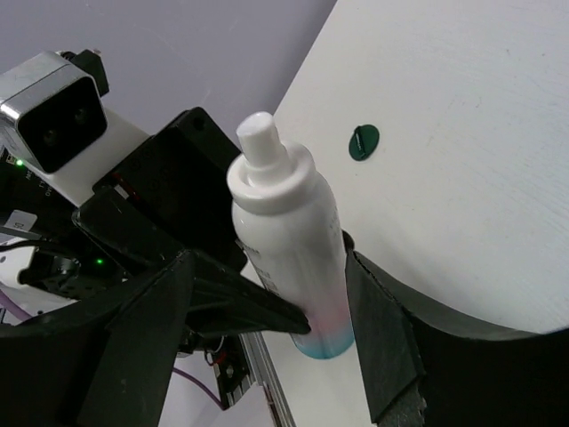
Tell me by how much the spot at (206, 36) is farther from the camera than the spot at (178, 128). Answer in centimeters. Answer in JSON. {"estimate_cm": 43.7}
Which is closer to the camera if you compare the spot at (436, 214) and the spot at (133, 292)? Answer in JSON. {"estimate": "spot at (133, 292)"}
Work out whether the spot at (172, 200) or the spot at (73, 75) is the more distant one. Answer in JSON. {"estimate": "spot at (172, 200)"}
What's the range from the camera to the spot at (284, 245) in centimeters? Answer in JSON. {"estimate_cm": 13.6}
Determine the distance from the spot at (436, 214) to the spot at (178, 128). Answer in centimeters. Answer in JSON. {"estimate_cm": 28.9}
